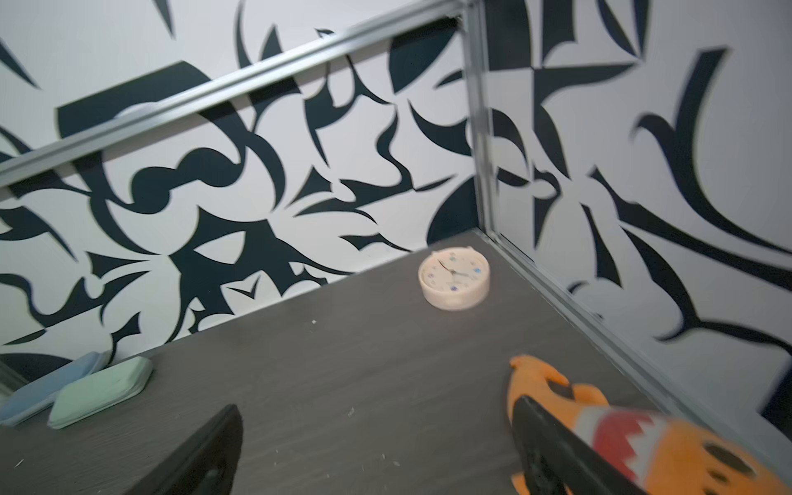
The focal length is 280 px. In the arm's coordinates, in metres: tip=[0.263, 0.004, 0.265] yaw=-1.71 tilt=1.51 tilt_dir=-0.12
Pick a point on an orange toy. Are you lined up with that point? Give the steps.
Orange toy: pixel (664, 450)
Spot straight below the gripper: below the picture
Offset right in the picture: about 0.149 m
Offset up in the picture: about 0.048 m
Picture right, in the arm's axes = (cos(yaw), sin(yaw)) = (cos(-1.71), sin(-1.71)) = (-0.139, -0.990)
Picture up, in the arm's axes = (-sin(yaw), cos(yaw)) = (0.990, -0.139)
Move = offset right * picture right + offset up * picture up = 0.149 * (-0.139, -0.990) + 0.048 * (0.990, -0.139) = (0.027, -0.154) m
Target = tip + move = (0.263, 0.004) + (0.027, -0.154) = (0.290, -0.150) m
Distance to move = sqrt(0.027^2 + (-0.154)^2) = 0.156 m
Lined up (within 0.02 m)? 0.156 >= 0.02, so no
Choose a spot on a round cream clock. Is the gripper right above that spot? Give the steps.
Round cream clock: pixel (454, 277)
Spot straight below the gripper: below the picture
Offset right in the picture: about 0.047 m
Offset up in the picture: about 0.346 m
Picture right, in the arm's axes = (cos(yaw), sin(yaw)) = (cos(-1.71), sin(-1.71)) = (-0.139, -0.990)
Picture up, in the arm's axes = (-sin(yaw), cos(yaw)) = (0.990, -0.139)
Move = offset right * picture right + offset up * picture up = 0.047 * (-0.139, -0.990) + 0.346 * (0.990, -0.139) = (0.336, -0.095) m
Target = tip + move = (0.263, 0.004) + (0.336, -0.095) = (0.599, -0.091) m
Distance to move = sqrt(0.336^2 + (-0.095)^2) = 0.349 m
Lined up (within 0.02 m)? 0.349 >= 0.02, so no
